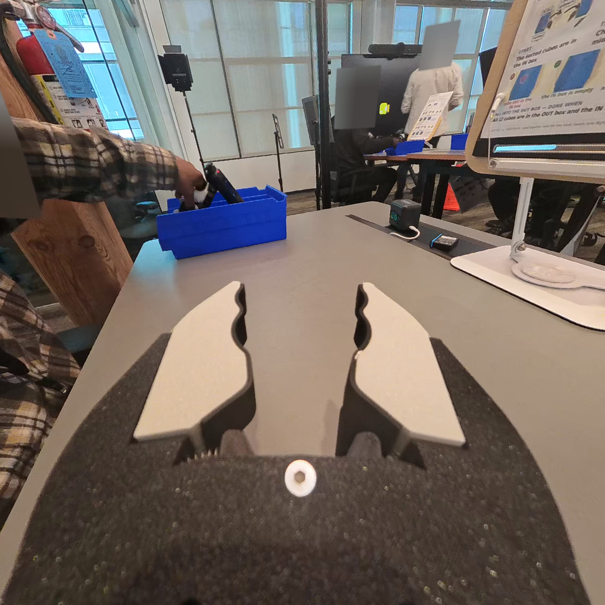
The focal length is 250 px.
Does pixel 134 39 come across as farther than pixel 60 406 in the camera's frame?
Yes

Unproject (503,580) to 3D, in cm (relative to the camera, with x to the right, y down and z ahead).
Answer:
(3.0, 4.2, 3.8)

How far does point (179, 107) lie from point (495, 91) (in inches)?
197.45

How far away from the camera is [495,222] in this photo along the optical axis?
273.4cm

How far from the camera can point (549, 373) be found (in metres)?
0.244

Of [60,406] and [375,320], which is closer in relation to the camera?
[375,320]

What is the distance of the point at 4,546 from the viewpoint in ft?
0.548

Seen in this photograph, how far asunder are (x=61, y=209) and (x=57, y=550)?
860 millimetres

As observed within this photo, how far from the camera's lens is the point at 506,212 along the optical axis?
7.061ft

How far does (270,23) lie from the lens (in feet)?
13.026

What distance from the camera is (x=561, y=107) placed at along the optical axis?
29.8 cm

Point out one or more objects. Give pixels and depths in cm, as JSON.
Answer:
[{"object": "plaid sleeve", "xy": [95, 160], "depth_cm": 43.9}, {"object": "bare grey tabletop", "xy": [327, 249], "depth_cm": 56.2}, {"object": "blue box", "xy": [222, 226], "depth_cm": 56.3}]

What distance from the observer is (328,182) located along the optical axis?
1.392 meters

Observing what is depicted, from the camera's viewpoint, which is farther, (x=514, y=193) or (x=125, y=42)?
(x=125, y=42)

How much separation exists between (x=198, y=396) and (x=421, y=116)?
3.575m

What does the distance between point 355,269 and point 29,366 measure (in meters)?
0.461

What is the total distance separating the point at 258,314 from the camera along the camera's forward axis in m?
0.368

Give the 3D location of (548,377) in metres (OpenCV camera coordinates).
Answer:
(0.233, 0.071, 0.241)
